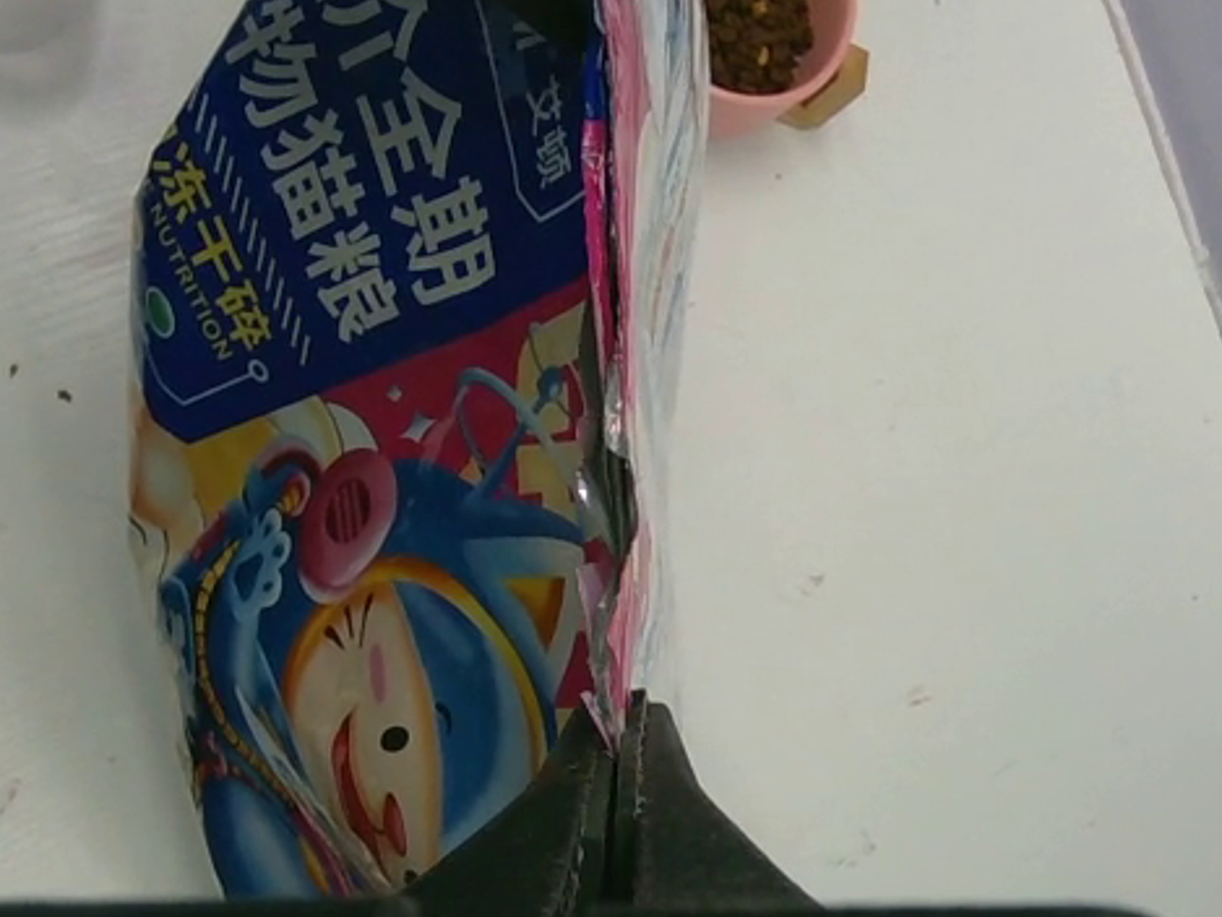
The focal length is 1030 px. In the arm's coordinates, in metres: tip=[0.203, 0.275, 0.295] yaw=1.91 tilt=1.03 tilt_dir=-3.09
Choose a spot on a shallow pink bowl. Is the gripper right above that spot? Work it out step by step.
Shallow pink bowl: at (832, 29)
Going straight down, the gripper lands at: (536, 717)
Error right in the picture ≈ 0.200 m
Error up in the picture ≈ 0.304 m
Picture right, in the arm's axes = (cos(yaw), sin(yaw)) = (cos(1.91), sin(1.91)) = (-0.333, 0.943)
Picture up, in the arm's axes = (-sin(yaw), cos(yaw)) = (-0.943, -0.333)
Move = error right × picture right + error up × picture up = 0.200 × (-0.333, 0.943) + 0.304 × (-0.943, -0.333) = (-0.353, 0.087) m
Goal = tip + move = (0.203, 0.275) + (-0.353, 0.087) = (-0.150, 0.362) m
Distance to move = √((-0.353)² + 0.087²) = 0.364 m
Lined up (within 0.02 m)? 0.364 ≥ 0.02, so no
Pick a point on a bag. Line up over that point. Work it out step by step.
Bag: at (415, 207)
Going straight down, the gripper lands at: (536, 717)
Error right in the picture ≈ -0.022 m
Error up in the picture ≈ 0.096 m
Picture right, in the arm's axes = (cos(yaw), sin(yaw)) = (cos(1.91), sin(1.91)) = (-0.333, 0.943)
Picture up, in the arm's axes = (-sin(yaw), cos(yaw)) = (-0.943, -0.333)
Move = error right × picture right + error up × picture up = -0.022 × (-0.333, 0.943) + 0.096 × (-0.943, -0.333) = (-0.083, -0.053) m
Goal = tip + move = (0.203, 0.275) + (-0.083, -0.053) = (0.120, 0.222) m
Distance to move = √((-0.083)² + (-0.053)²) = 0.098 m
Lined up to begin with (within 0.02 m)? 0.098 ≥ 0.02, so no
